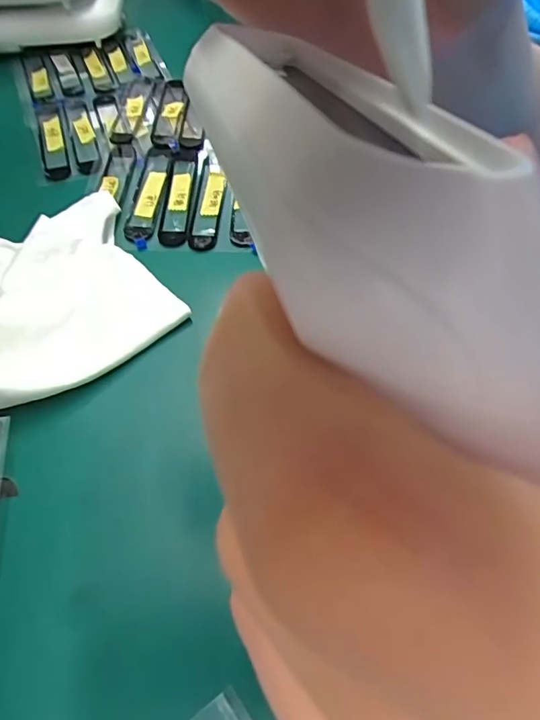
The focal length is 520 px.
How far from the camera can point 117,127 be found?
32.3cm

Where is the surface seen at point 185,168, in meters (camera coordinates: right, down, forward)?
(-0.050, -0.113, 0.307)

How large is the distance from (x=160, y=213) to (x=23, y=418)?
0.442 feet

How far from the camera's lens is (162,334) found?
0.781 ft

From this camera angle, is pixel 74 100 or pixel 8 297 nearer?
pixel 8 297

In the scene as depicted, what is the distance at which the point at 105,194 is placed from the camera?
11.37 inches

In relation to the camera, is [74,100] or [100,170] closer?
[100,170]

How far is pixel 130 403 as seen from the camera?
22.7 cm

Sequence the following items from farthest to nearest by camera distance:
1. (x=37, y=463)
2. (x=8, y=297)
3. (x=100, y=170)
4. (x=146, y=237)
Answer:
(x=100, y=170) > (x=146, y=237) > (x=8, y=297) > (x=37, y=463)

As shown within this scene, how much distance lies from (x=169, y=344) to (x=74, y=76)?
24.6 centimetres

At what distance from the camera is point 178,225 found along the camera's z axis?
283 millimetres

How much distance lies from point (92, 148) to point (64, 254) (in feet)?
0.310

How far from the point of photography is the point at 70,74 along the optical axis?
36.5 cm

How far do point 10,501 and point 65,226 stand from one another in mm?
146

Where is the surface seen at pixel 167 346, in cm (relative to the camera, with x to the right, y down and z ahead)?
(-4.7, -0.6, 23.8)

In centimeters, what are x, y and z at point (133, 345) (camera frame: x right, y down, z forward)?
(-6.1, -0.6, 23.2)

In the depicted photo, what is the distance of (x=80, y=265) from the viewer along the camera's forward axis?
255 millimetres

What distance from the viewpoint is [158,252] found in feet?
0.898

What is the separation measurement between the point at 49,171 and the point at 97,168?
0.027 m

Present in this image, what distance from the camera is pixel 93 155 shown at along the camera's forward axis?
312mm

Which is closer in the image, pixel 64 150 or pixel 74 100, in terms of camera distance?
pixel 64 150

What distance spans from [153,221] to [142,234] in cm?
1.0

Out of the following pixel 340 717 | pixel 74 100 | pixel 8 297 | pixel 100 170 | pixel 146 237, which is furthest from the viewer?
pixel 74 100
